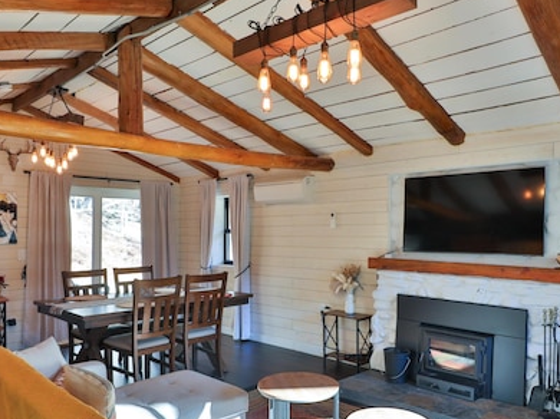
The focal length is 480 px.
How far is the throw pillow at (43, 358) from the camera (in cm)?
251.2
